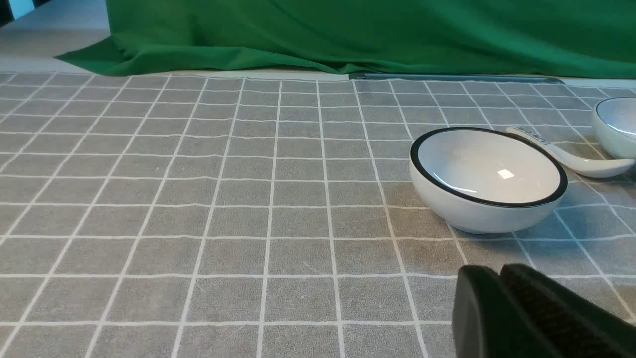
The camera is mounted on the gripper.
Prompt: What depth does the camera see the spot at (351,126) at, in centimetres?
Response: The camera is separated from the spot at (351,126) by 49.0 centimetres.

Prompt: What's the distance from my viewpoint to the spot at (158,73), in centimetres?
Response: The estimated depth of the spot at (158,73) from the camera is 57.5 centimetres.

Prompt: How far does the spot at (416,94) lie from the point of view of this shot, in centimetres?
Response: The spot at (416,94) sits 56.2 centimetres from the camera.

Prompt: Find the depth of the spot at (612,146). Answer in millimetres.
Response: The depth of the spot at (612,146) is 442 millimetres.

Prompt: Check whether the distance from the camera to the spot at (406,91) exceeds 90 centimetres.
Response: no

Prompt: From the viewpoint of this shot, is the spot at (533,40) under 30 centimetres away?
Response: no

